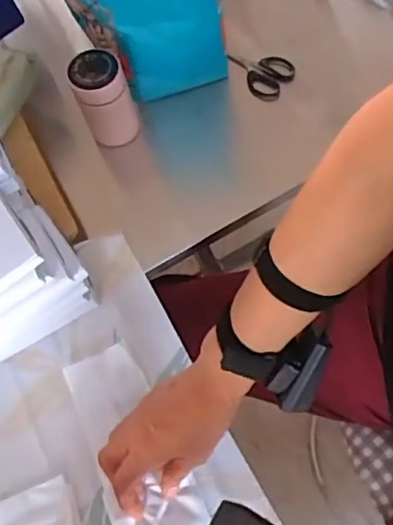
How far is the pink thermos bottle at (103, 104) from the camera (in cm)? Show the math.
Edges: (85, 50), (124, 146)
Physical span ≈ 12.7 cm
Span in pixels = √((124 - 85)² + (146 - 50)²) = 104 px
Focal length ≈ 580 px
Depth = focal length · physical span / span in pixels = 580 · 12.7 / 104 = 70.8 cm
